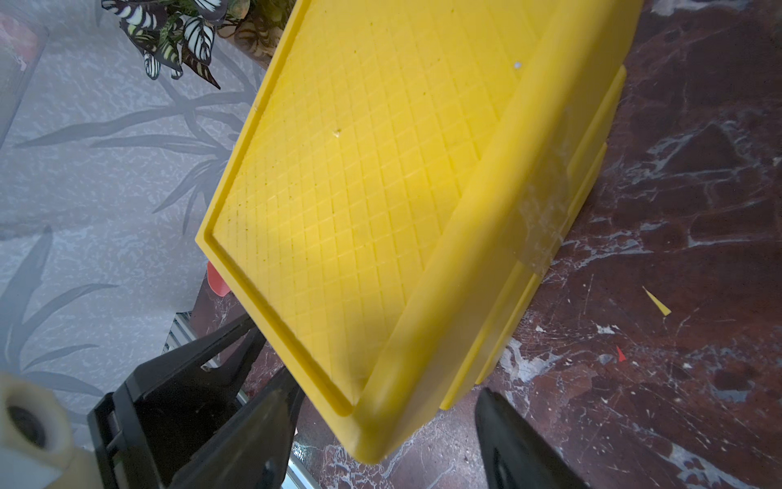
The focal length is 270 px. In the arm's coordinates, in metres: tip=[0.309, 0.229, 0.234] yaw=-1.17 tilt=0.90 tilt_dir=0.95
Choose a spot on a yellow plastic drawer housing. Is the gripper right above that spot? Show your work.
Yellow plastic drawer housing: pixel (411, 172)
Going straight down, the gripper lands at: (383, 402)
Error right in the picture: about 0.011 m
Error up in the picture: about 0.081 m
Picture right, in the arm's axes = (cos(yaw), sin(yaw)) = (cos(-1.17), sin(-1.17)) = (0.390, -0.921)
Picture up, in the arm's axes = (-sin(yaw), cos(yaw)) = (0.921, 0.390)
Move = error right * picture right + error up * picture up = 0.011 * (0.390, -0.921) + 0.081 * (0.921, 0.390) = (0.079, 0.021) m
New position = tip + move = (0.309, 0.229) + (0.079, 0.021) = (0.388, 0.250) m
Length of the move = sqrt(0.079^2 + 0.021^2) = 0.082 m
Lined up (within 0.02 m)? 0.082 >= 0.02, so no
